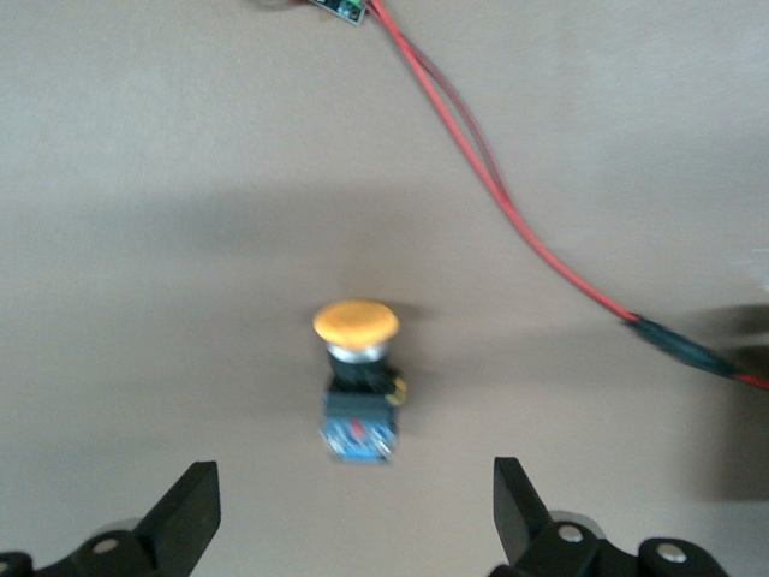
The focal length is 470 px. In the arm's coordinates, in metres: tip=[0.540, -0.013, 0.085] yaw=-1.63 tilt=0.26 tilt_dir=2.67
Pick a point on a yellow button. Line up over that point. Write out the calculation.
Yellow button: pixel (356, 325)
Going straight down, the gripper lands at: (381, 376)
Offset right in the image ~ -0.012 m
Offset up in the image ~ 0.027 m
Image right, in the arm's axes = (cos(yaw), sin(yaw)) = (cos(-1.63), sin(-1.63)) = (-0.059, -0.998)
Image up, in the arm's axes = (-sin(yaw), cos(yaw)) = (0.998, -0.059)
Move = offset right * image right + offset up * image up = -0.012 * (-0.059, -0.998) + 0.027 * (0.998, -0.059) = (0.028, 0.010) m
Target = tip + move = (0.540, -0.013) + (0.028, 0.010) = (0.568, -0.003) m
Length of the move = sqrt(0.028**2 + 0.010**2) = 0.030 m
Lined up already (within 0.02 m)? 0.030 >= 0.02, so no
